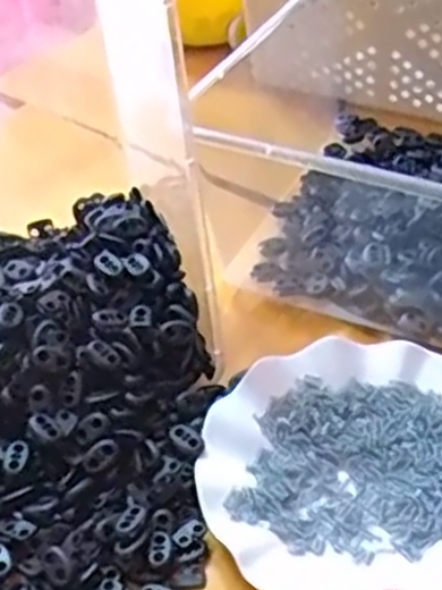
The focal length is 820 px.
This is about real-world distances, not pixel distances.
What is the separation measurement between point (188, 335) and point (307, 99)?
38.4 cm

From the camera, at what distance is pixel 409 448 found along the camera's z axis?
469 mm

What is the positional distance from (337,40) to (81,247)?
351 millimetres

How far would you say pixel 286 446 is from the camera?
47.7cm

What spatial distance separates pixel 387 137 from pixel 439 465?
0.344 m

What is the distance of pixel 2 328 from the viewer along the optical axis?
0.476 m

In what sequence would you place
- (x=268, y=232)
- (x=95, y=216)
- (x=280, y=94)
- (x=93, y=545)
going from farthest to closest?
(x=280, y=94) > (x=268, y=232) > (x=95, y=216) > (x=93, y=545)

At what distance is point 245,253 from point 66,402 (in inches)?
8.53

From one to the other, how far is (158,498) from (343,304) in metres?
0.194

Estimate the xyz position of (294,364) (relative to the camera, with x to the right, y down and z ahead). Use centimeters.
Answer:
(4.6, 4.4, 51.1)

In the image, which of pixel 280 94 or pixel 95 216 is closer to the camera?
pixel 95 216

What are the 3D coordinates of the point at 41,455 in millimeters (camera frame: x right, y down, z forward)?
(-97, 88, 454)

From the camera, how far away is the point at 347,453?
47.0cm

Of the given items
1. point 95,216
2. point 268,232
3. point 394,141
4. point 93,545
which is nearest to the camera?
point 93,545

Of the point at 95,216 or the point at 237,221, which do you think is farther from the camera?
the point at 237,221

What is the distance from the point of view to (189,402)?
48.4 cm

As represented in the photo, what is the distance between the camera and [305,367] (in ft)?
1.675

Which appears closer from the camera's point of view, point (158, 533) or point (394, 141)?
point (158, 533)

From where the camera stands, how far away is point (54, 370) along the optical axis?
1.537ft

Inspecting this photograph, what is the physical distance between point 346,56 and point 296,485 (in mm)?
444

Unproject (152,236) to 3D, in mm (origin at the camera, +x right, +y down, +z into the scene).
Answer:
(-42, -36, 526)

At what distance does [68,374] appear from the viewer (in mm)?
469

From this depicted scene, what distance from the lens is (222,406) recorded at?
1.585ft
